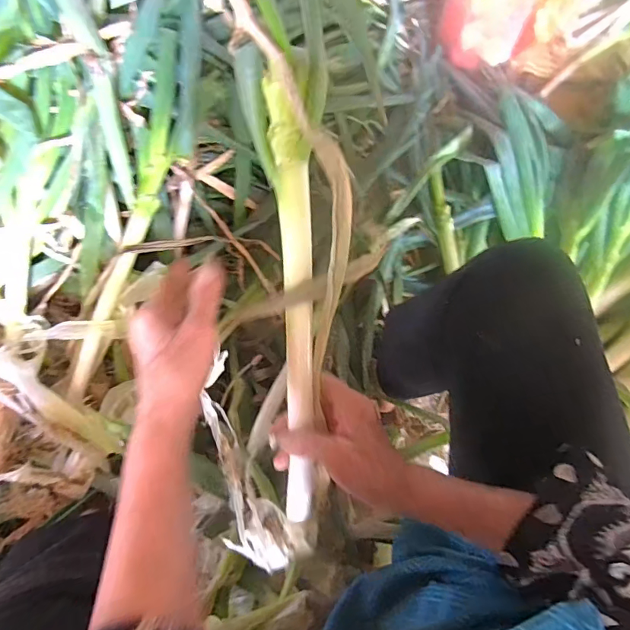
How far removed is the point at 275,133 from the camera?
35.4 cm

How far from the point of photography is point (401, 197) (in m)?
0.860

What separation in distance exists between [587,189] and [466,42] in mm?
405

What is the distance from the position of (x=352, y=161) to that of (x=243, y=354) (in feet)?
1.496

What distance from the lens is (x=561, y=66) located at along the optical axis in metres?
1.028

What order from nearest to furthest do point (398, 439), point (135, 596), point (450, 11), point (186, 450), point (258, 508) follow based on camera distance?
point (135, 596)
point (186, 450)
point (258, 508)
point (398, 439)
point (450, 11)

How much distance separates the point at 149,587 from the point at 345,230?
0.895 ft

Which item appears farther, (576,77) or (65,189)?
(576,77)

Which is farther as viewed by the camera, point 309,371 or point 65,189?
point 65,189

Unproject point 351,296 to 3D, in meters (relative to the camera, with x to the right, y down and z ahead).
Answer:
(0.062, -0.033, 0.776)

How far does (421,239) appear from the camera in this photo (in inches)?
33.56

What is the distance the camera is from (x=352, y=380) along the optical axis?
0.673m

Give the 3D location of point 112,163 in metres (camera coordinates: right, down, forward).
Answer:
(-0.282, -0.209, 0.597)

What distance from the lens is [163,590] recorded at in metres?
0.255

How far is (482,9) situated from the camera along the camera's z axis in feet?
3.136

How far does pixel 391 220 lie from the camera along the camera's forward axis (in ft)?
2.832

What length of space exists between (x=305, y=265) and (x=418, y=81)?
79.8 cm

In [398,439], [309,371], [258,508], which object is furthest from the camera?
[398,439]

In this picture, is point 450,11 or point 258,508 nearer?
point 258,508

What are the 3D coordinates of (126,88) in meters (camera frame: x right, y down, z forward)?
(-0.266, -0.319, 0.606)

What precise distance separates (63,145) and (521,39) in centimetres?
95.0

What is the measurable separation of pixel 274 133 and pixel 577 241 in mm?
648

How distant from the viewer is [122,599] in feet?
0.816
